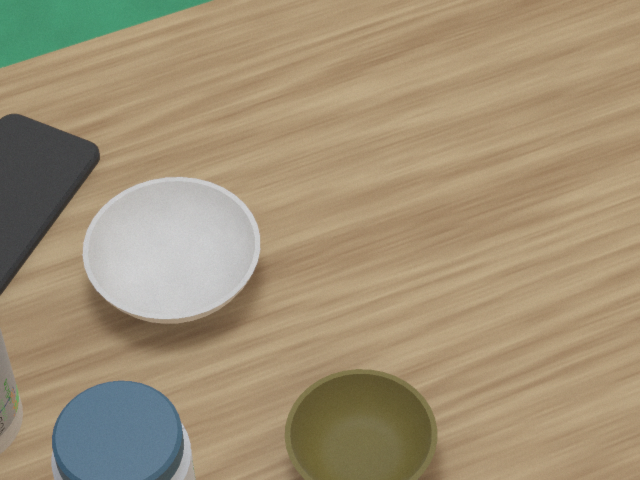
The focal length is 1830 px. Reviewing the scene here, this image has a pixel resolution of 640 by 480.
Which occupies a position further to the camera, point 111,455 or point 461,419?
point 461,419

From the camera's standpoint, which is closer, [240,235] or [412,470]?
[412,470]

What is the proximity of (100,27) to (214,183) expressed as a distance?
0.989 meters

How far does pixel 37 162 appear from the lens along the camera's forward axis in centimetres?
110.6

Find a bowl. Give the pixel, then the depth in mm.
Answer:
(171, 249), 1069 mm

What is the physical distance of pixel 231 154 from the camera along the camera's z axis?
1.117 m

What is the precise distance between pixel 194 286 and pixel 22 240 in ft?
0.349

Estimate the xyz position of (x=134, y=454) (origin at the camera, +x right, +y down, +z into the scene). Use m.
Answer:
(-0.084, 0.097, 0.831)

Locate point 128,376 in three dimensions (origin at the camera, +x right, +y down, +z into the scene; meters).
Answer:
(-0.107, 0.076, 1.021)

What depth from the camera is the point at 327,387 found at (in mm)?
988

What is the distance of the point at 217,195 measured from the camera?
106.4cm

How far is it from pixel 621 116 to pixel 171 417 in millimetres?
414

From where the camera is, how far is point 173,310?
3.419 ft

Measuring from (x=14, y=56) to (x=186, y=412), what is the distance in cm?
109.8

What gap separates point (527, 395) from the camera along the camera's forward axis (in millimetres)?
1008

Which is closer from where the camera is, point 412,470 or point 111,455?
point 111,455

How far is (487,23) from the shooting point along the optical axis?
46.40 inches

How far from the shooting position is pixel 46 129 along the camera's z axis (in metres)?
1.121
